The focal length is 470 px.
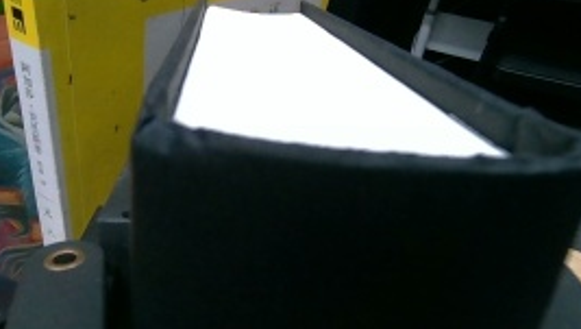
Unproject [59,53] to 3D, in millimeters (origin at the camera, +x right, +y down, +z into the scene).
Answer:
(-73, -35, 141)

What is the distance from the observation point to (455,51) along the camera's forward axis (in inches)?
72.13

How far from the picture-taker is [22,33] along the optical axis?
13.5 centimetres

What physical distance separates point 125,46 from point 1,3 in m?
0.050

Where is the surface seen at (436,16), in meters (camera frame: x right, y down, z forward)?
(0.532, -0.550, 1.811)

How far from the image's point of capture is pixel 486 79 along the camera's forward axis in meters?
1.459

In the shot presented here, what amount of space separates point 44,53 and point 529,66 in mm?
1499

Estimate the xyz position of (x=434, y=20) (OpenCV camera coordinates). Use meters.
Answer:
(0.523, -0.533, 1.808)

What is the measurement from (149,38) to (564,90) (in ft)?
4.737

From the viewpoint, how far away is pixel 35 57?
0.138 m

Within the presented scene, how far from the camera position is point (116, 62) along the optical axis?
162 millimetres

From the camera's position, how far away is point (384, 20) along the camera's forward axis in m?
1.821

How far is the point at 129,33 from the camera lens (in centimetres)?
16.0

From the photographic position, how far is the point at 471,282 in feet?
0.188

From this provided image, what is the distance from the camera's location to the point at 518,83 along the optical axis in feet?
4.577

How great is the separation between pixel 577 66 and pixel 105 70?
1582 millimetres
